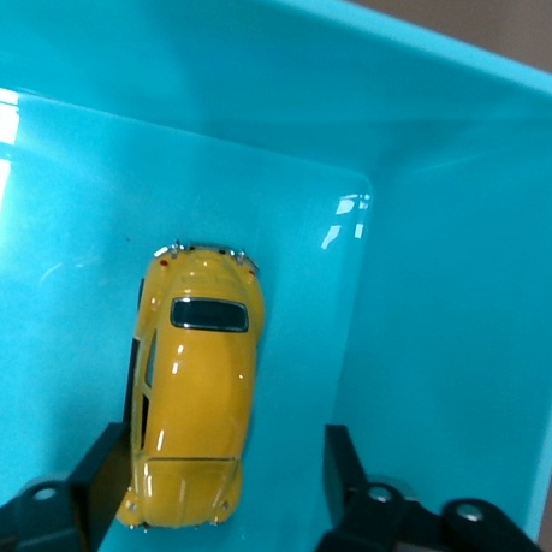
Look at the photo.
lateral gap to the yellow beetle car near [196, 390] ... 1 centimetre to the left.
